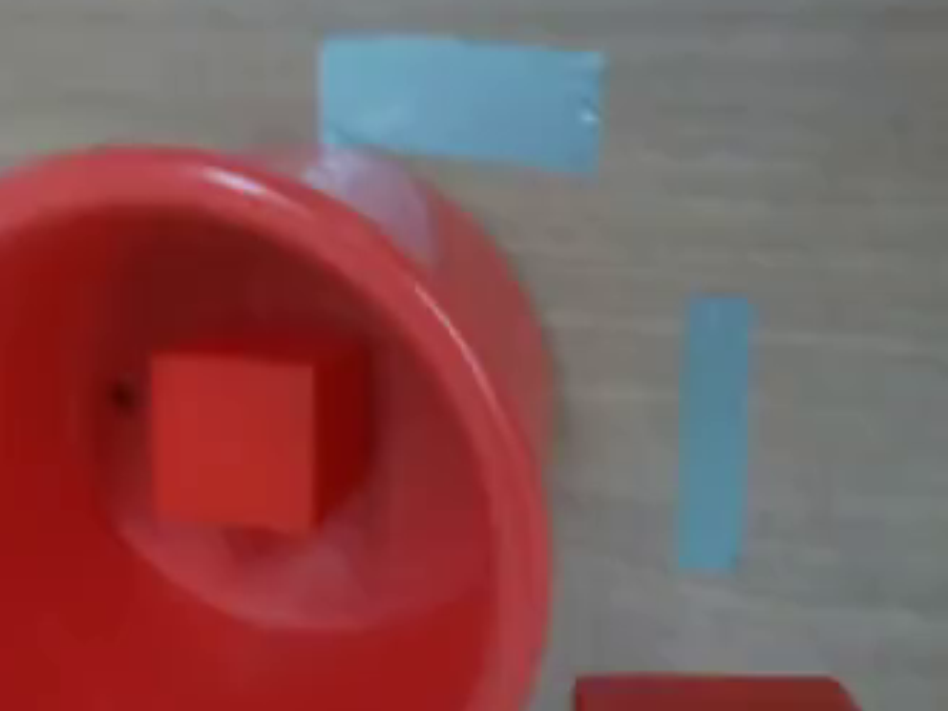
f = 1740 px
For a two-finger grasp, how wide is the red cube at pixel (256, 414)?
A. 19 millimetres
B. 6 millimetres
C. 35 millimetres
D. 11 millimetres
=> C
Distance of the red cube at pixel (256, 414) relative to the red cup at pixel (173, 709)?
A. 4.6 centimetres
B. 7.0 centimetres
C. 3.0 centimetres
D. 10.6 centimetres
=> A
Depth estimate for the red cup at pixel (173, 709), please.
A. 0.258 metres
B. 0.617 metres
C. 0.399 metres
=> A
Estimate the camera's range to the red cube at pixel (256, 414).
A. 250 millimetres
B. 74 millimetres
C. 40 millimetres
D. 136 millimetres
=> A
